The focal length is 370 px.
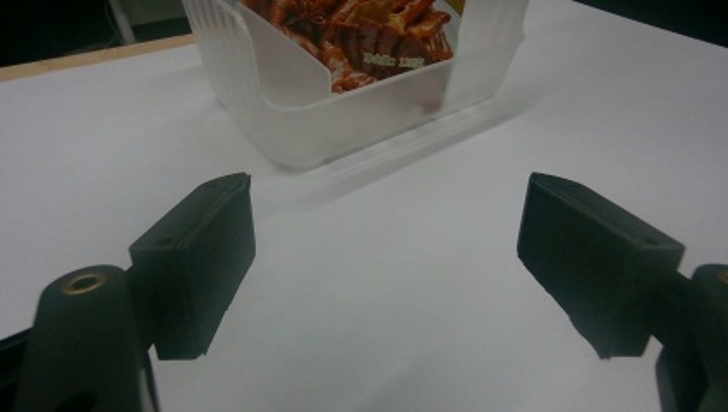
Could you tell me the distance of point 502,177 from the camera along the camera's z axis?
255 mm

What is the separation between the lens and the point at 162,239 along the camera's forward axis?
7.2 centimetres

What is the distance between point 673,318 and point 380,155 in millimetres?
206

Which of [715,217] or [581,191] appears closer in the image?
[581,191]

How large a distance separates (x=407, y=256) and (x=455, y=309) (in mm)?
37

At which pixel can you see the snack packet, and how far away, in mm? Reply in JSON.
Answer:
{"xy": [361, 35], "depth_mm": 267}

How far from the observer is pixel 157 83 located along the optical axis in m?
0.31

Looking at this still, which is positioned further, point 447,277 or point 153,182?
point 153,182

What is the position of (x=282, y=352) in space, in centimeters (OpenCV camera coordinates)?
(-3.5, 6.2, 15.8)

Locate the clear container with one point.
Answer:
(344, 121)

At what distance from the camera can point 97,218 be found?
0.20 m

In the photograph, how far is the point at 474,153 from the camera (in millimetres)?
272

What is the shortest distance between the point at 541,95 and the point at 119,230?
352mm

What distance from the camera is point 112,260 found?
0.608 ft

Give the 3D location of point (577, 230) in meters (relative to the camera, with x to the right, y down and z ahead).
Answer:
(0.047, 0.005, 0.081)

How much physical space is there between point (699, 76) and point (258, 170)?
48.0 centimetres

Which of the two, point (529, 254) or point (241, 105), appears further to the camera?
point (241, 105)

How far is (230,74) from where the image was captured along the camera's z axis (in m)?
0.23

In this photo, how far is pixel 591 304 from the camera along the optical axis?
80 millimetres
